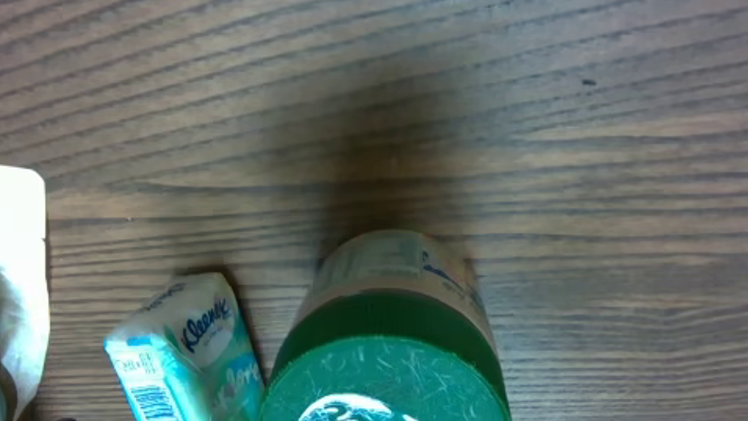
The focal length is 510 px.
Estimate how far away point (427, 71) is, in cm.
17.3
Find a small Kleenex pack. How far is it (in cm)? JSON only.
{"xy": [180, 345], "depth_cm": 16.9}
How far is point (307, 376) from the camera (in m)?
0.121
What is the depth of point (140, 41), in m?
0.179
